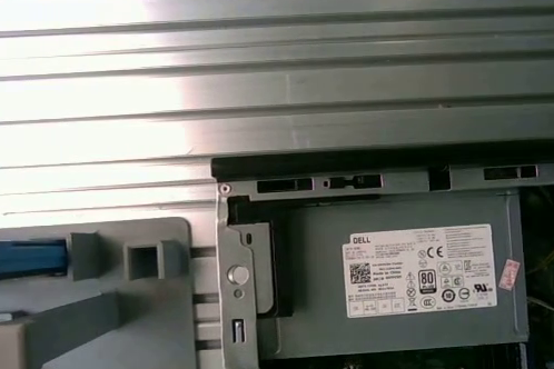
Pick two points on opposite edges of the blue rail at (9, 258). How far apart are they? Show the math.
Physical size ≈ 2.3 cm
Edges: (9, 241), (11, 278)
Apparent size = √((11 - 9)² + (278 - 241)²) = 37 px
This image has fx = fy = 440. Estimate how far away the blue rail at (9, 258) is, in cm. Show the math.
Depth = focal length · physical size / apparent size = 440 · 2.3 / 37 = 27.4 cm
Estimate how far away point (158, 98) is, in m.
0.377
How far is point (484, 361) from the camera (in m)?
0.360
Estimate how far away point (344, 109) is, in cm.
38.0
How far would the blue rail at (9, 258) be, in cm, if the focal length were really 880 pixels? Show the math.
Depth = focal length · physical size / apparent size = 880 · 2.3 / 37 = 54.7 cm
